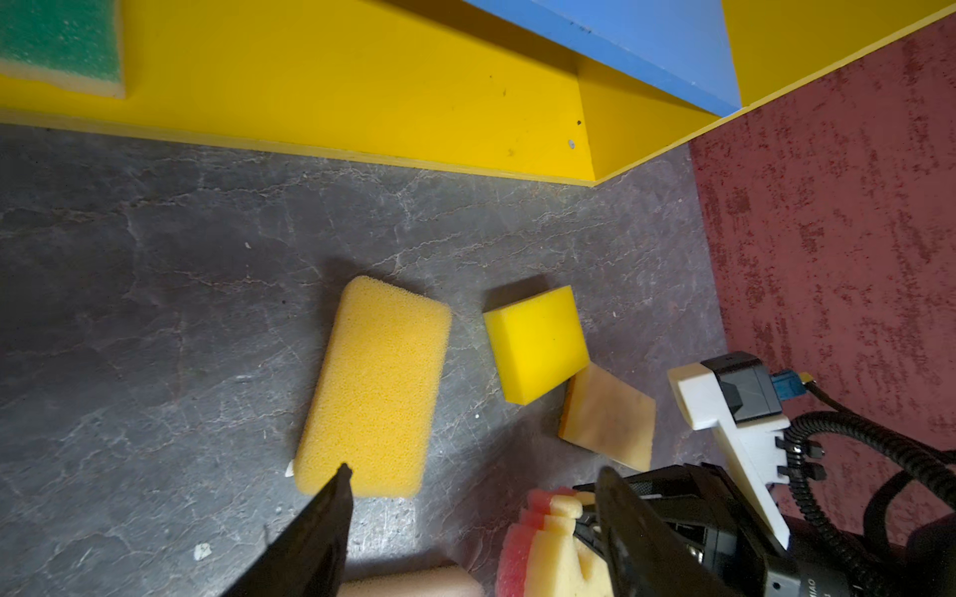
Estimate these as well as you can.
Judged from the camera's view, is the sentence 'the green sponge at (77, 40) is not on the gripper's left' true or false?
false
If a printer prints this photo starting from its bottom edge, which of the yellow sponge at (376, 390) or the green sponge at (77, 40) gets printed first?
the yellow sponge
Using the usual image convention with the origin at the top-left corner, which has a greater row index: the yellow sponge at (376, 390) or the green sponge at (77, 40)?
the yellow sponge
A tray lid slides in from the camera's right side. Which is hidden first: the yellow sponge at (376, 390) or the green sponge at (77, 40)?
the yellow sponge
